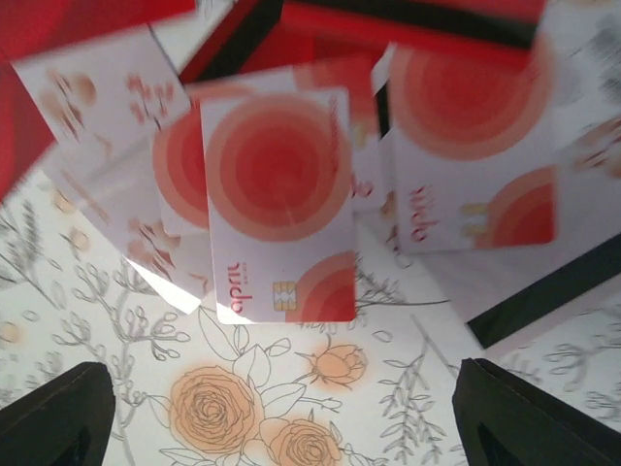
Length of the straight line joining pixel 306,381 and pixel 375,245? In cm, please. 6.1 centimeters
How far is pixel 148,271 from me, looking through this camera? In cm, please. 16.3 centimeters
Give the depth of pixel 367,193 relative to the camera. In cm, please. 15.5 centimeters
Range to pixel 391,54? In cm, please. 14.8 centimeters
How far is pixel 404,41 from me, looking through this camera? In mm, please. 147 millimeters
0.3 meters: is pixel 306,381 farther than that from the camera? no
